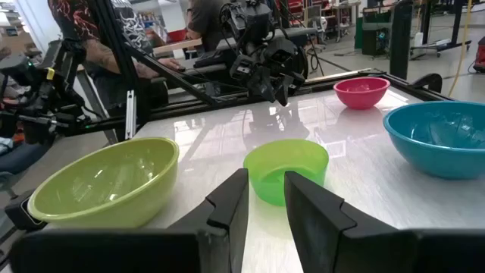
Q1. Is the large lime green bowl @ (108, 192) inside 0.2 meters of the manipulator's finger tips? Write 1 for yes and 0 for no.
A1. 0

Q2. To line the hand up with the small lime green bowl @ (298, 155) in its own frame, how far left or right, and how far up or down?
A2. right by 0.077 meters / down by 0.111 meters

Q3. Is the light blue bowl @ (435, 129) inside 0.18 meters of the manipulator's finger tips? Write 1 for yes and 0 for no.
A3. 0

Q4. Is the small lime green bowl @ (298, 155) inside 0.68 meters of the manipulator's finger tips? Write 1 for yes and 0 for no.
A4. 1

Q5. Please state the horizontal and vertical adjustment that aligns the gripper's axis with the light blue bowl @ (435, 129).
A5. right by 0.288 meters / down by 0.065 meters

